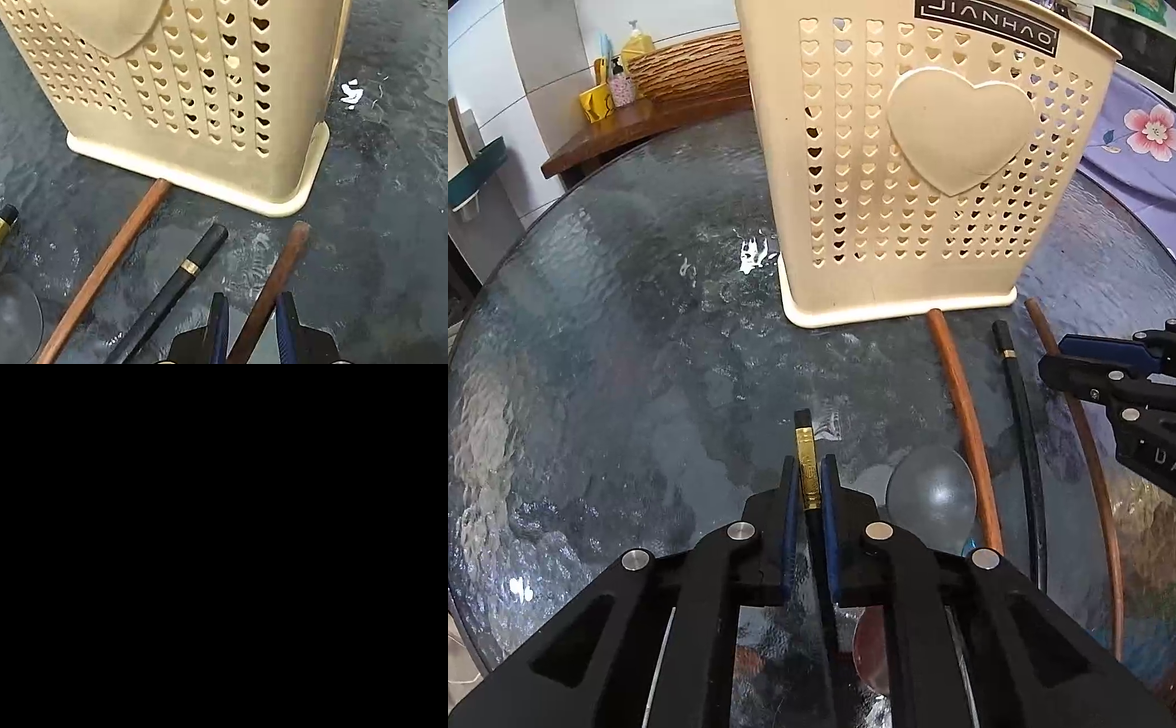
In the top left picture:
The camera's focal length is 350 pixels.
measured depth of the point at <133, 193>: 16.4 cm
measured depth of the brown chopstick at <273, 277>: 12.9 cm
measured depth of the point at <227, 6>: 7.7 cm
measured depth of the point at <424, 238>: 13.8 cm
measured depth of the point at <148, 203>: 15.1 cm
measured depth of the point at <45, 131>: 19.8 cm
